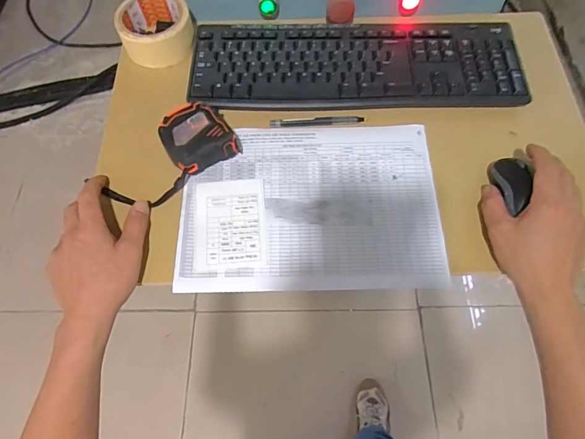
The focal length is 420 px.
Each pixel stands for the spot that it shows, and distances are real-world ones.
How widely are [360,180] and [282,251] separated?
0.13m

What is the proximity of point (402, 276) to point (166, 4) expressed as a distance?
480 mm

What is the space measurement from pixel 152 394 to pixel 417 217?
1.21m

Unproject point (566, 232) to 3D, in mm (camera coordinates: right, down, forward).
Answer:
(264, 12, 401)

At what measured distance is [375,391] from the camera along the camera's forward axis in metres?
1.30

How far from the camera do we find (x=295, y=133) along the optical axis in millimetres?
515

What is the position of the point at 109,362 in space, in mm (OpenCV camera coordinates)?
(-586, 457, 1335)

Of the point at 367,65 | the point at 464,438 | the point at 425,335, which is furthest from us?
the point at 425,335

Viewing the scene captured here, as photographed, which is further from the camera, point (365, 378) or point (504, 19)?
point (365, 378)

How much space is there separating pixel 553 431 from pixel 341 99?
40.8 centimetres

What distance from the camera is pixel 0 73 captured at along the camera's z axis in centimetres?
191.8

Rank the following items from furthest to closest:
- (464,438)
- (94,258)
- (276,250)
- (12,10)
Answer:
(12,10), (464,438), (276,250), (94,258)

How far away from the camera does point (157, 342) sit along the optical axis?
1412mm

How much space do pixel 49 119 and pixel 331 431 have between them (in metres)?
1.71

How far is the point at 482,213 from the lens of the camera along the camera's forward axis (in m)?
0.46

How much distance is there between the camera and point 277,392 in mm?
1367

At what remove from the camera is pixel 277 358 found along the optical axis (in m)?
1.41

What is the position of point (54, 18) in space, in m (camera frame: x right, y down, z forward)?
(-1.174, -0.991, 2.053)

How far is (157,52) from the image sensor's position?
53.8cm

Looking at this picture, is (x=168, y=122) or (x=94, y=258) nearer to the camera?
(x=94, y=258)

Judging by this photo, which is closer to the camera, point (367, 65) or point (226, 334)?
point (367, 65)

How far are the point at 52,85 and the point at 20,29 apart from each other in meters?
0.40

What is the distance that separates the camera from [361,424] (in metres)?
1.25
